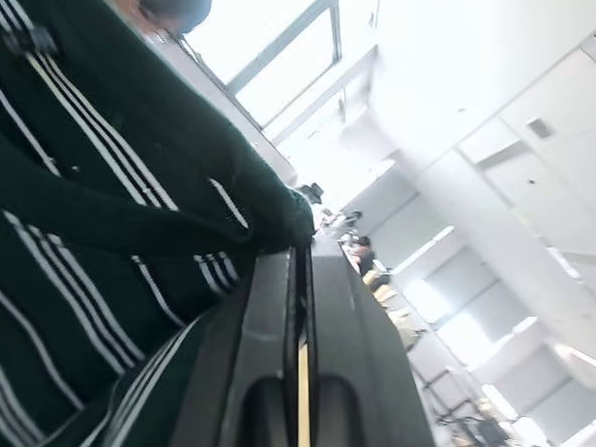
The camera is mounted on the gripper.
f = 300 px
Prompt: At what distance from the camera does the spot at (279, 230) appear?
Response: Roughly 8 cm from the viewpoint.

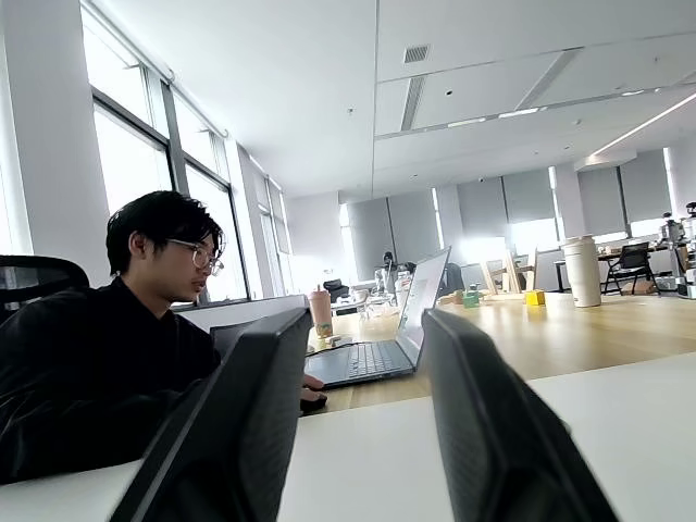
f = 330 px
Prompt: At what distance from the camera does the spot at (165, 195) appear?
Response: Roughly 73 cm from the viewpoint.

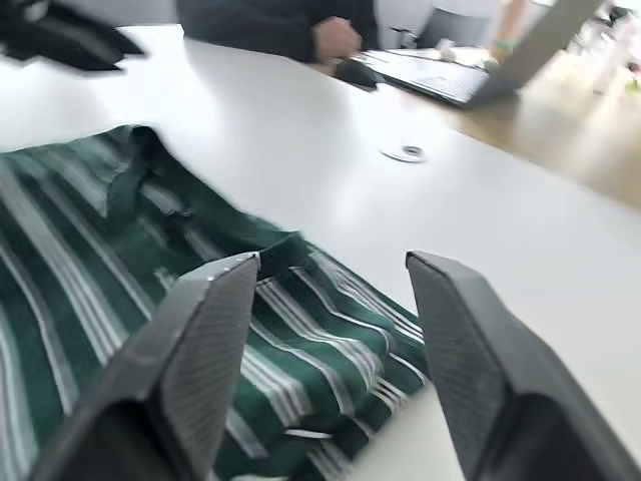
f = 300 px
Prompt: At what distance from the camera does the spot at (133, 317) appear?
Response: Roughly 17 cm from the viewpoint.

